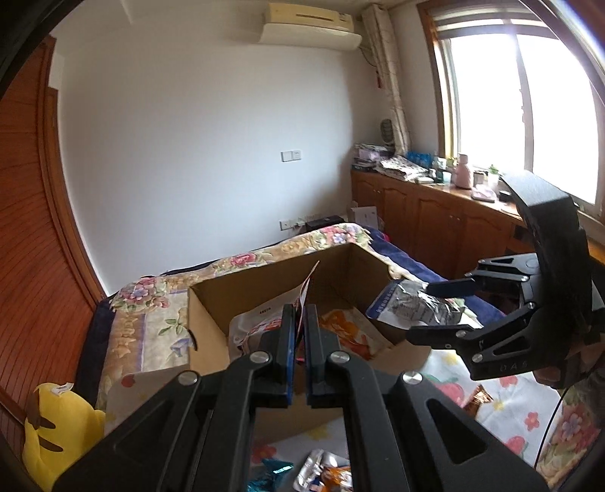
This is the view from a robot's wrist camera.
**Question:** What's the depth to point <124, 205>? Tell me briefly.
**Answer:** 56.4 in, roughly.

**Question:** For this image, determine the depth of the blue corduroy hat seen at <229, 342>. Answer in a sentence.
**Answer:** This photo doesn't show any blue corduroy hat.

**Question:** What's the distance from my viewpoint to point <228, 318>? Answer in a sentence.
**Answer:** I'd say 15.3 in.

**Question:** In the actual world, point <320, 399> is how far from the open cardboard box seen at <212, 322>? Tell me briefly.
**Answer:** Close to 13.5 in.

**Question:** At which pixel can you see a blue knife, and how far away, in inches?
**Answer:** There isn't a blue knife in this view.

**Question:** Give the pixel coordinates of an orange packet.
**Answer:** <348, 329>

